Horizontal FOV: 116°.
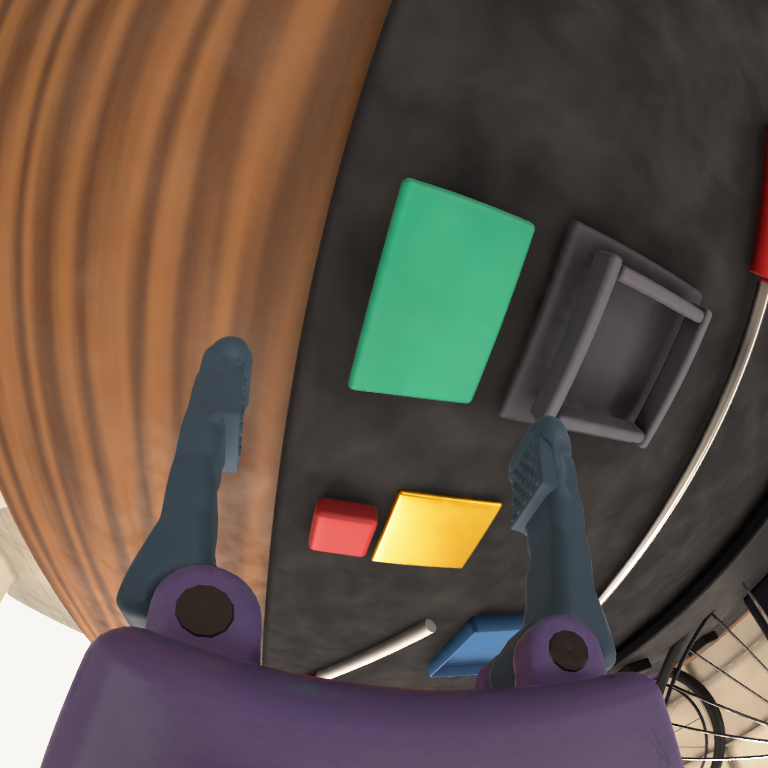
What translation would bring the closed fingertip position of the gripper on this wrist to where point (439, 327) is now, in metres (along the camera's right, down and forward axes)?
(0.022, -0.034, 0.030)

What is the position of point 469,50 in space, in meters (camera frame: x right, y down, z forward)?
(0.042, -0.163, 0.132)

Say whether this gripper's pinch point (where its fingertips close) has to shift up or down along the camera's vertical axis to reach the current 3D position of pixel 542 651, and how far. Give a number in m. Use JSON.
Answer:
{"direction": "down", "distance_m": 0.039}

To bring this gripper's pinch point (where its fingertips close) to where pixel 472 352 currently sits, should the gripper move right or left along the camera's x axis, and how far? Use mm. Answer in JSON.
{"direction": "right", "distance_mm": 39}

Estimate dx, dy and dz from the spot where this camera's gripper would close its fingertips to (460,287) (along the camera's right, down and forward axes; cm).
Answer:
(3.0, -5.1, 2.3)

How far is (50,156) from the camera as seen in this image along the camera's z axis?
0.144m

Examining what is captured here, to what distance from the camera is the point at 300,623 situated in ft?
1.092

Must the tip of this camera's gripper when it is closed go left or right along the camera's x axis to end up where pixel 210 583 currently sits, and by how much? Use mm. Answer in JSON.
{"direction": "left", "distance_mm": 30}

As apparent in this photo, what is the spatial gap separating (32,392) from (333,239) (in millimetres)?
276

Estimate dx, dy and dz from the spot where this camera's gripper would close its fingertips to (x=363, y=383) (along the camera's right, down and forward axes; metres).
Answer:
(-0.012, -0.010, 0.035)

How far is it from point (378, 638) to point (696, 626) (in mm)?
627

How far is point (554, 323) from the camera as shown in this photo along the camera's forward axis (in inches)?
7.49

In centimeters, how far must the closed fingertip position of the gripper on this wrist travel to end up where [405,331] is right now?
4.2

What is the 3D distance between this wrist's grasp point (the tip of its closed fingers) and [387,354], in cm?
3.8

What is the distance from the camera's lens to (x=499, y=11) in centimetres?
12.0

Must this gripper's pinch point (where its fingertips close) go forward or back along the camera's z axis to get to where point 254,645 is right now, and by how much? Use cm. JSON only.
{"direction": "back", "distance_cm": 9.1}

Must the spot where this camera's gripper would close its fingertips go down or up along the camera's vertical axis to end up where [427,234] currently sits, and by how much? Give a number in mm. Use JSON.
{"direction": "up", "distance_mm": 69}

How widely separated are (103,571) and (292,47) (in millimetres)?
518

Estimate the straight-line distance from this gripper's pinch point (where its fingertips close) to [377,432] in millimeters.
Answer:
94

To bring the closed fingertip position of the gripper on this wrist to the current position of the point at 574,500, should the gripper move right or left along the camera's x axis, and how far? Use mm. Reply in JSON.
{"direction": "right", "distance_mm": 53}
